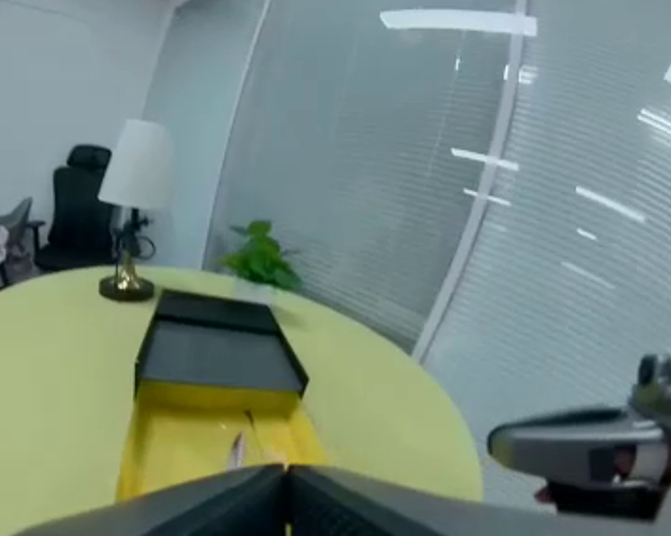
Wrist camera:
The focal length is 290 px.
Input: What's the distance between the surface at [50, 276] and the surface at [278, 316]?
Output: 23.7in.
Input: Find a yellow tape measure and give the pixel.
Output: Yellow tape measure not visible.
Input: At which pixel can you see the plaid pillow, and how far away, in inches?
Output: No plaid pillow in view.
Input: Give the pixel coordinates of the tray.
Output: [181, 451]
